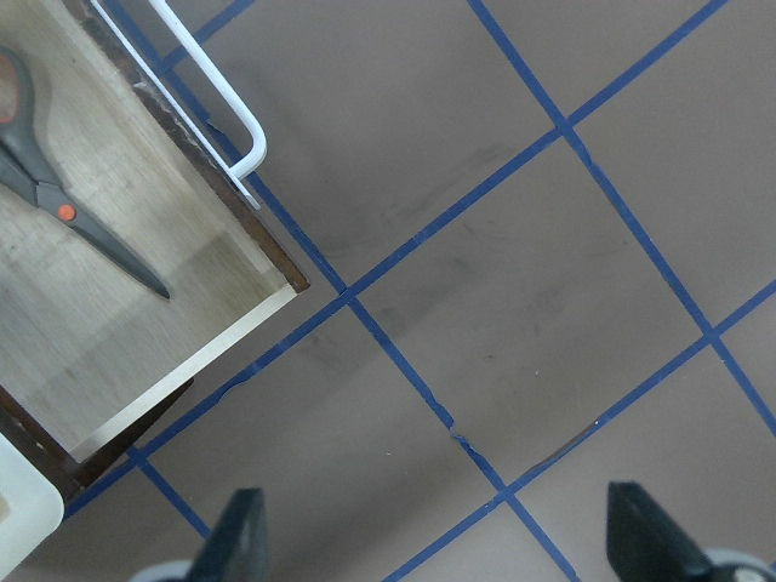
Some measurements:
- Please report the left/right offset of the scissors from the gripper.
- 0.237 m left
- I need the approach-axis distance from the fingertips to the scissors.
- 0.197 m
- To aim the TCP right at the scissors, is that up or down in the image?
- up
